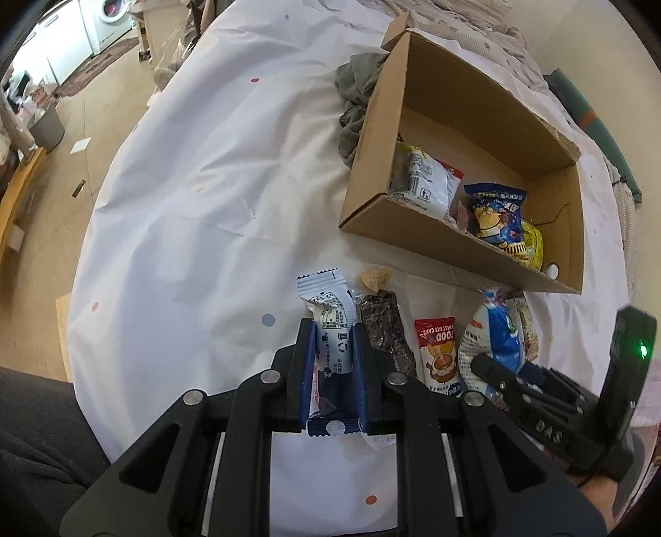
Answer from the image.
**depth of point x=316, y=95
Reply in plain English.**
Its depth is about 26.4 centimeters.

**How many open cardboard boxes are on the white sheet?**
One

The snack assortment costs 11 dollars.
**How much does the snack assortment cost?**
The snack assortment costs 11 dollars.

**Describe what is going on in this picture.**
A black gripper is closing on a packaged item lying on a white sheet with scattered coloured dots. Several other snack-like packets lie nearby, and some more are inside a cardboard carton. A tiled floor and a white front-loading washing machine can be seen in the background.

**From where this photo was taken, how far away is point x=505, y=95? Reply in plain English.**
Its depth is about 17.4 centimeters.

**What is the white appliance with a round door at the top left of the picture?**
A washing machine

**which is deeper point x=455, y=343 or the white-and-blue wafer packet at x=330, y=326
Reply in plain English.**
Point x=455, y=343 is the farther one.

